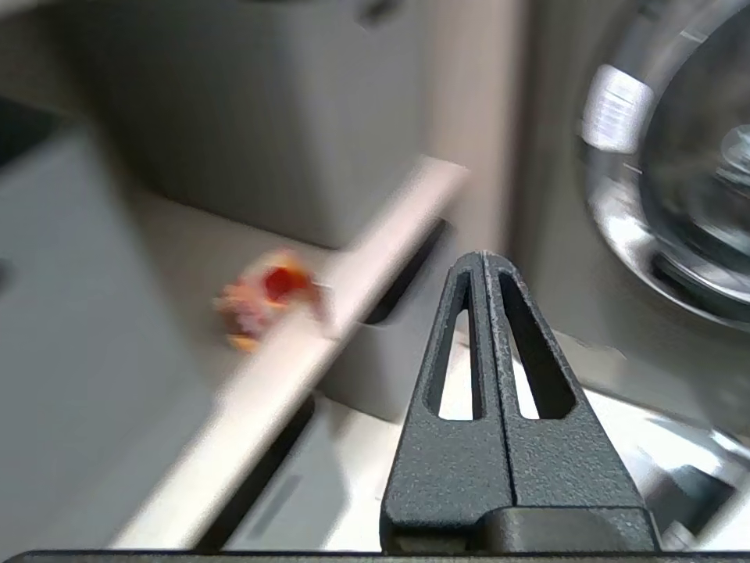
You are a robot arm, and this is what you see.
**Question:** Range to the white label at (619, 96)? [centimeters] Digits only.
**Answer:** 60

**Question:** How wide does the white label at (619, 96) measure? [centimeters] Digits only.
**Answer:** 7

